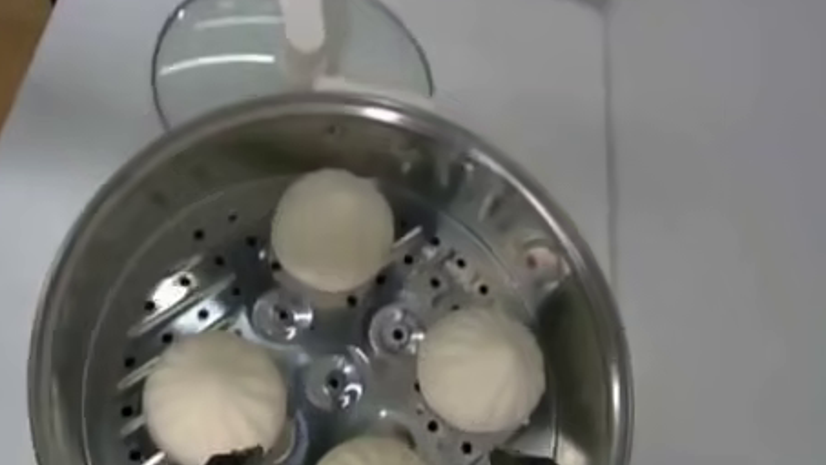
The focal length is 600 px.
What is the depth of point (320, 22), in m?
0.543
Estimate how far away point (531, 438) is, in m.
0.369
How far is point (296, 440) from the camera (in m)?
0.344
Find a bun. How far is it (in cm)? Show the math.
Pixel: (332, 228)
Edge pixels: (275, 209), (390, 251)
Apparent size = √((390 − 275)² + (251 − 209)²) = 122 px
Physical size ≈ 7.4 cm
Depth = focal length × physical size / apparent size = 600 × 7.4 / 122 = 36.4 cm
